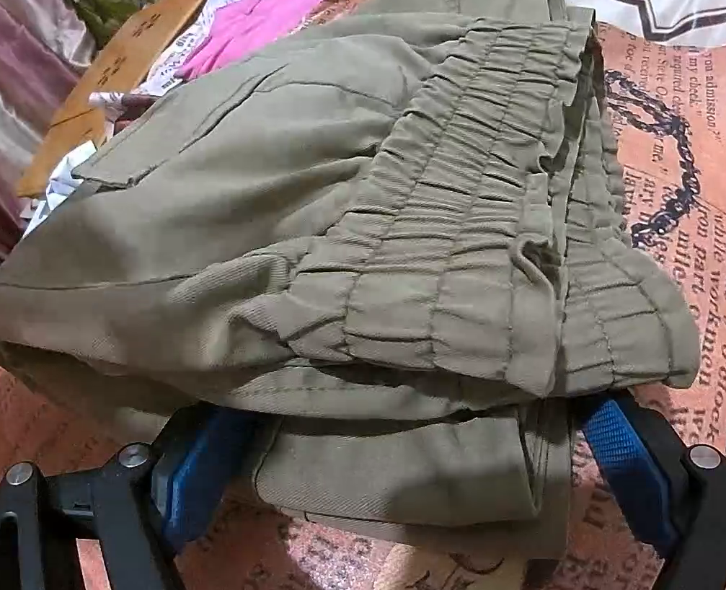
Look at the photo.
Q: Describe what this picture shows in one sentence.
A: A gripper with black and blue fingers is at a pair of olive green pants with an elastic waistband, lying on an orange cloth printed with dark text.
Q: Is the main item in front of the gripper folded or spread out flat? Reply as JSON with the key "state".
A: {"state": "folded"}
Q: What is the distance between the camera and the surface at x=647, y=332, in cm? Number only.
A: 8.3
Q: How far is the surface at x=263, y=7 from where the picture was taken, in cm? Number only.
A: 46.6
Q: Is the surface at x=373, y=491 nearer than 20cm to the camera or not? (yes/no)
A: Yes
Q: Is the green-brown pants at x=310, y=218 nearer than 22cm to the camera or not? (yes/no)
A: Yes
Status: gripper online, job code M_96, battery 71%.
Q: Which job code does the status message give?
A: Job code M_96
